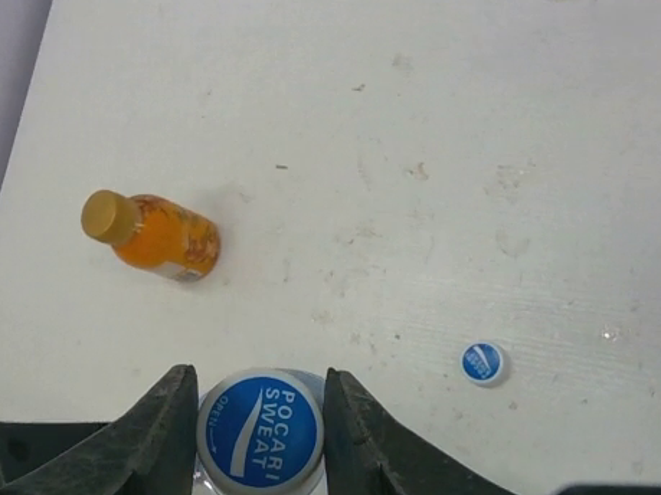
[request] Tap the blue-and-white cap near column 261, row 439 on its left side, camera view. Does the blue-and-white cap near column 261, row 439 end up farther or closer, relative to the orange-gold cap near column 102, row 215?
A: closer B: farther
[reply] B
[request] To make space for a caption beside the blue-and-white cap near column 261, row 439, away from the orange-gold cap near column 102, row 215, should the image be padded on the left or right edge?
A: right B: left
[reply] A
